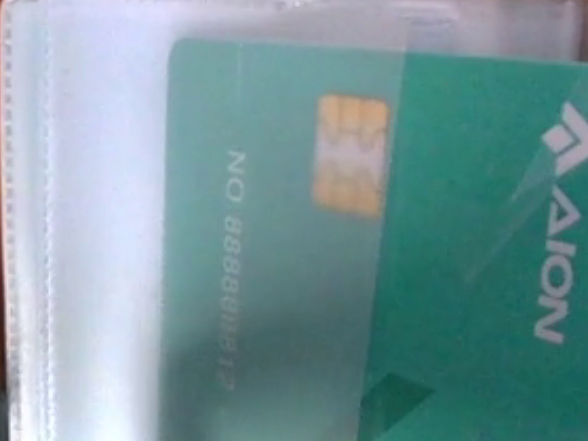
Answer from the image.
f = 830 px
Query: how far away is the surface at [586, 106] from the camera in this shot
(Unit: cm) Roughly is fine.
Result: ~6 cm.
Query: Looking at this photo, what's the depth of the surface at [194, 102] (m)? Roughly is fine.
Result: ~0.09 m.
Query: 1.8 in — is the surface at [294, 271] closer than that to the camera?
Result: No.
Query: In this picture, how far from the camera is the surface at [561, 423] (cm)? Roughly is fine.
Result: ~7 cm.
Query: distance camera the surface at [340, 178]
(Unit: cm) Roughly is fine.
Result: ~8 cm.
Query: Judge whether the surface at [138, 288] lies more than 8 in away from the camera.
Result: No.
